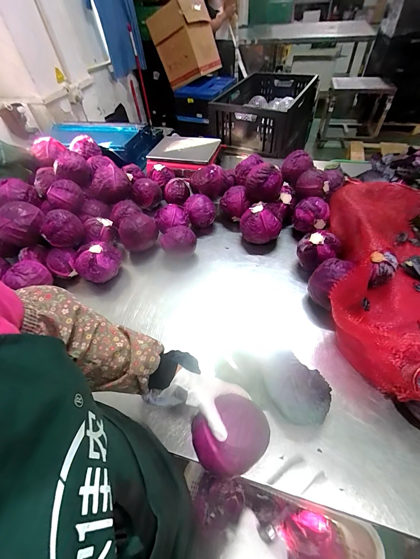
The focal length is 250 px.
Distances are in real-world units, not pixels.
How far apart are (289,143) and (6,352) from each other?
4.963ft

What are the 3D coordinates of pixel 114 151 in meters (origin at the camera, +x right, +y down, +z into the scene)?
(-0.438, -0.586, 1.162)

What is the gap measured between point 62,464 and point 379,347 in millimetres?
530

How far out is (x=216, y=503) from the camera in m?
0.91

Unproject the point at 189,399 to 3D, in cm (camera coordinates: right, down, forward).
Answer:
(-3.5, 20.0, 42.2)

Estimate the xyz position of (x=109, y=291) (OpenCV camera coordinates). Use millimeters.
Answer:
(-316, 37, 798)

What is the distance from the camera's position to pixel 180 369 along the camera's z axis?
449 mm

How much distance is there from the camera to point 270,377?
1.937 feet

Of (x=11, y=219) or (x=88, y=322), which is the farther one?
(x=11, y=219)

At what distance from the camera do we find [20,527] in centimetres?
16.6

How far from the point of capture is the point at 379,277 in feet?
2.15

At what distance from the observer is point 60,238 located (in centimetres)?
76.5

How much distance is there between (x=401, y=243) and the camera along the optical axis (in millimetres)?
831

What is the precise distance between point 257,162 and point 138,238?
0.48 meters

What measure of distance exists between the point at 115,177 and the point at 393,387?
0.99 metres

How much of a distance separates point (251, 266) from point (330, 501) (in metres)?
0.58

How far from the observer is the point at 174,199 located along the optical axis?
98.8 cm

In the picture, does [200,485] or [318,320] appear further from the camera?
[200,485]

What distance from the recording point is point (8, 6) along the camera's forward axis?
119.7 centimetres

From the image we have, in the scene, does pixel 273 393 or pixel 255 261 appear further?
pixel 255 261

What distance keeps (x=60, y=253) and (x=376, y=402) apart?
92.0 cm

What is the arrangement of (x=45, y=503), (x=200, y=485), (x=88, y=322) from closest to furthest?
(x=45, y=503), (x=88, y=322), (x=200, y=485)

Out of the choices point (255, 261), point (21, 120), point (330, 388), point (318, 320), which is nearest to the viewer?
point (330, 388)
